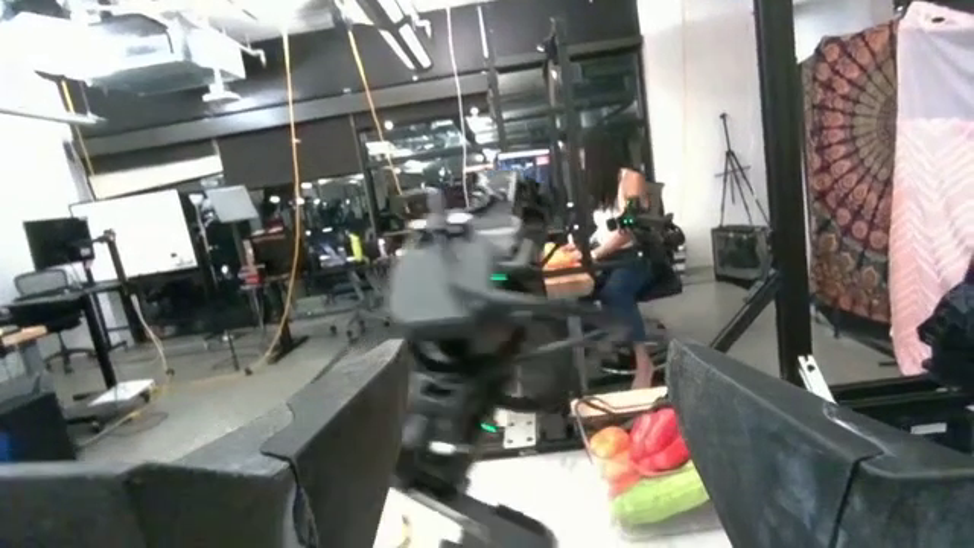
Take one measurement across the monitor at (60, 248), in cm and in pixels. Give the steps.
Actual size ≈ 28.1 cm
Edge pixels: (54, 220), (64, 264)
Size in the image = √((64 - 54)² + (264 - 220)²) = 45 px
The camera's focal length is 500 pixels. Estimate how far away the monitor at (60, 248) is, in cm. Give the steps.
Depth = focal length · actual size / size in the image = 500 · 28.1 / 45 = 312.2 cm
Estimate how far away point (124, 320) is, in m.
4.54
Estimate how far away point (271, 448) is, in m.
0.06
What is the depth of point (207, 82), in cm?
435.1
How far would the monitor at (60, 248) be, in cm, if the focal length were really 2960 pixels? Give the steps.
Depth = focal length · actual size / size in the image = 2960 · 28.1 / 45 = 1848.4 cm
